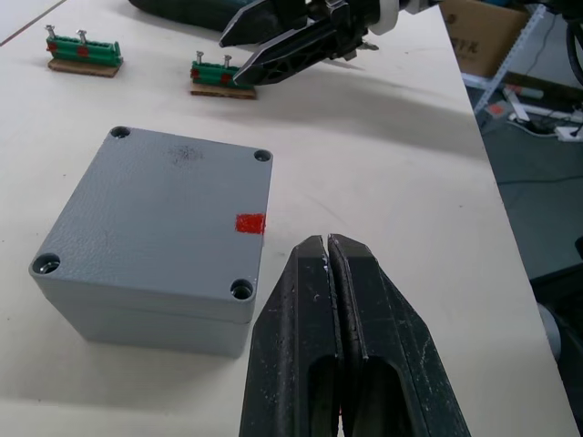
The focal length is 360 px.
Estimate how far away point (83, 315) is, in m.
0.126
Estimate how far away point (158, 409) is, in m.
0.137
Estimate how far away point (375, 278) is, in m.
0.072
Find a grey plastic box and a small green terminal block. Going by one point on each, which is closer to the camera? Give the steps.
Grey plastic box: pixel (147, 261), depth ~ 11.6 cm
Small green terminal block: pixel (64, 47), depth ~ 25.3 cm
Comparison: 11.6 < 25.3
Closer to the camera: grey plastic box
